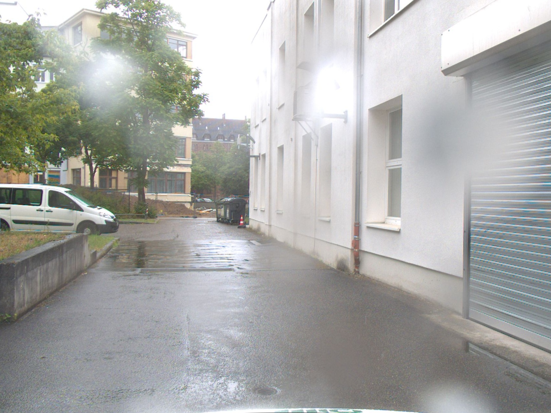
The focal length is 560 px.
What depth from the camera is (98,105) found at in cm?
3924

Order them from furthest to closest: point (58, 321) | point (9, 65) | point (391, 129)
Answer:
point (391, 129), point (9, 65), point (58, 321)

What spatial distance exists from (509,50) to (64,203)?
17367 millimetres

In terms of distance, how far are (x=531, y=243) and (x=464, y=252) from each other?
1.47 meters

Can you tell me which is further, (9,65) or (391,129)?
(391,129)

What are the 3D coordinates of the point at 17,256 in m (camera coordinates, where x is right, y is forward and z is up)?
(-3.41, 7.46, -0.63)

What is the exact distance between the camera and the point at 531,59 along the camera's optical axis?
625cm

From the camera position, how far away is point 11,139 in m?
12.3

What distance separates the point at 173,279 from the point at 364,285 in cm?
376

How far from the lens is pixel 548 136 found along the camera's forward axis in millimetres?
5976

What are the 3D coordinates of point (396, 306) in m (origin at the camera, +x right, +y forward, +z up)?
(1.80, 8.22, -1.42)

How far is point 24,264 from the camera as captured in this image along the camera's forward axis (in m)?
7.15

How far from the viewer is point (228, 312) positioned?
7783mm

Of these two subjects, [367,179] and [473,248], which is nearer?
[473,248]

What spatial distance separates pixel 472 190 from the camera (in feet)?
24.7

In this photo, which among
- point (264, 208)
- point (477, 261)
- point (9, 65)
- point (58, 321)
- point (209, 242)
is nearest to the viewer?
point (58, 321)

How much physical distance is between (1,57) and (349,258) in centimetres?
779

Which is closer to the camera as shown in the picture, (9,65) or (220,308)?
(220,308)

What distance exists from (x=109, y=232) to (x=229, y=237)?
14.6ft

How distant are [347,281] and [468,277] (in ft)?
11.3

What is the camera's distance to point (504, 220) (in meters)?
6.75

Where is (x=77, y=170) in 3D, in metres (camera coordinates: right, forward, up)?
(-22.99, 65.12, 3.96)

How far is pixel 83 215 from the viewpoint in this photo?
20308 millimetres
